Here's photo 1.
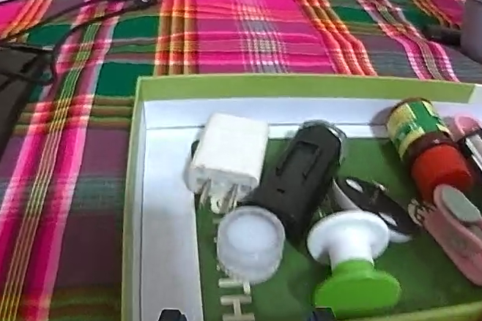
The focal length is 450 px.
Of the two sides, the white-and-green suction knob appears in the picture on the right.
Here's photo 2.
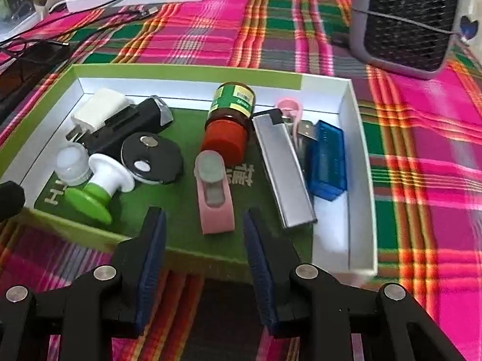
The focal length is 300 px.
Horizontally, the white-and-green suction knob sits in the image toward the left.
